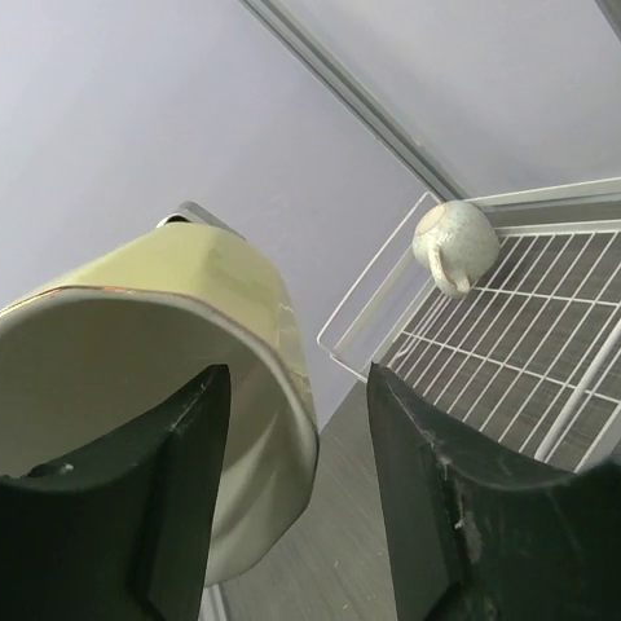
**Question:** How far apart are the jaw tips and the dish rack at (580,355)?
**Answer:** Roughly 436 millimeters.

